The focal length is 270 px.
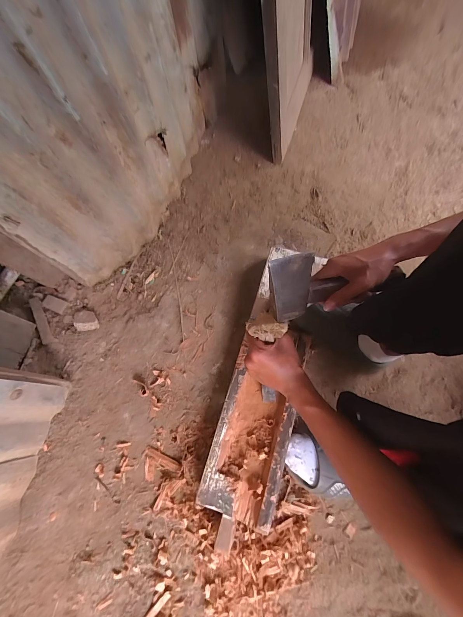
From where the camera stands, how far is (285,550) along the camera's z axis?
1.587 ft

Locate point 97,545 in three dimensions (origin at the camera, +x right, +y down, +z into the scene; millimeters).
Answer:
(-247, 437, 496)

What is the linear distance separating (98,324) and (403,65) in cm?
117.3

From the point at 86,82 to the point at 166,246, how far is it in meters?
0.370

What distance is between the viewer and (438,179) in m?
0.734

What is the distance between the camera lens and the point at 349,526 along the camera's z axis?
503 mm

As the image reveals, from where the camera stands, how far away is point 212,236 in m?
0.716

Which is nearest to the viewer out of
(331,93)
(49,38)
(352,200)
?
(49,38)

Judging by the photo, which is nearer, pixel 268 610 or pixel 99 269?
pixel 268 610

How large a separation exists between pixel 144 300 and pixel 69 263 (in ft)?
0.585

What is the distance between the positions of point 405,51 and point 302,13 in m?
0.487

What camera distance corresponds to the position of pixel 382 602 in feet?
1.523

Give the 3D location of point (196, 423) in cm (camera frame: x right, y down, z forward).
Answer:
(-7.3, 24.3, 56.6)

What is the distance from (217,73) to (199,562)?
3.813 feet

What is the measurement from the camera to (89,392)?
593 mm

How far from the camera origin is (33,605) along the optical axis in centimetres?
46.5

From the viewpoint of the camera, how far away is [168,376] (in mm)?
594

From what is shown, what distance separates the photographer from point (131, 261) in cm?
70.2

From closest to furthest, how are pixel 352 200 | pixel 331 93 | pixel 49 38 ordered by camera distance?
pixel 49 38 → pixel 352 200 → pixel 331 93

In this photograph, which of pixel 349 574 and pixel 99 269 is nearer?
pixel 349 574

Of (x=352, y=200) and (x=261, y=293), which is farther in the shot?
(x=352, y=200)

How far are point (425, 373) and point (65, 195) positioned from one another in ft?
2.587

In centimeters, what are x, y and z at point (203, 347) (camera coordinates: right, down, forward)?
(-6.3, 8.9, 61.6)
